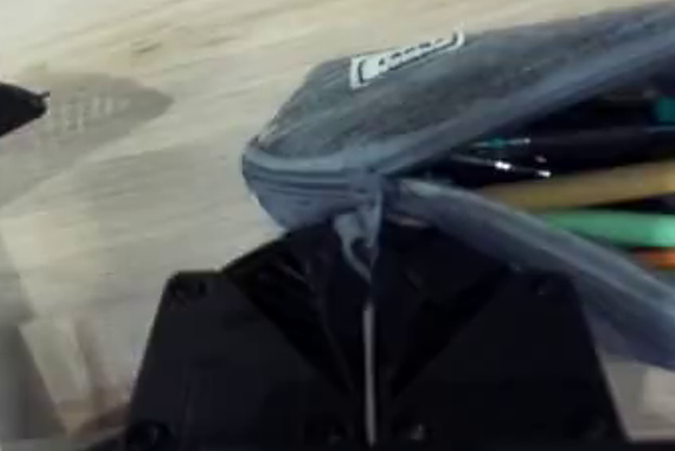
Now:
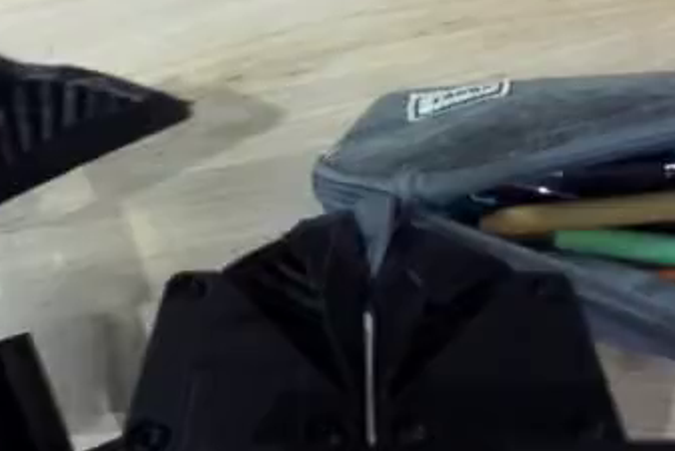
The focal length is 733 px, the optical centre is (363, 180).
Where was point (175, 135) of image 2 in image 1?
[79, 118]
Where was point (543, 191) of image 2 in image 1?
[507, 169]
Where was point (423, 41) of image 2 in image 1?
out of view
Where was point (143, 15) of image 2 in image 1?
out of view
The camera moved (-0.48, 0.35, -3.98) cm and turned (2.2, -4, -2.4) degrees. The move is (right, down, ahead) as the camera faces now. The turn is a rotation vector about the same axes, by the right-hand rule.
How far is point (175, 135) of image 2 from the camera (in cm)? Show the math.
Same point in image 1: (79, 118)
Lens distortion: small
Without the rotation = (79, 118) rotated by (-2.2, 4, 2.4) degrees = (139, 137)
Disparity in x = 139 − 175 = -36 px
Pixels from centre = 139 − 363 = -224 px
Depth = (focal length × move right − pixels from centre × move ahead) / disparity = (733 × (-0.48) − (-224) × (-3.98)) / (-36) = (-351.84 − 891.52) / (-36) = -1243.36 / (-36) = 34.5 cm
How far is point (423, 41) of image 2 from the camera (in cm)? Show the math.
Same point in image 1: out of view, so can't triangulate
Estimated depth ≈ 31.8 cm
